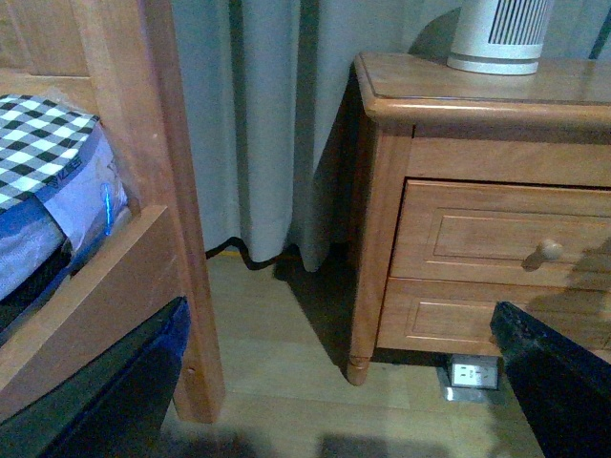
In this image, the depth of the point at <153, 410> is roughly 8.3 centimetres.
The front-to-back separation from the point at <163, 239> back to the point at <226, 245> is 61.4 centimetres.
The nightstand at pixel <382, 190> lies at a distance from the point at <153, 410> of about 38.9 centimetres.
From the lens, the nightstand at pixel <382, 190> is about 44.2 centimetres away.
In this photo, of the point at <37, 74> and the point at <560, 53>, the more distant one is the point at <560, 53>.
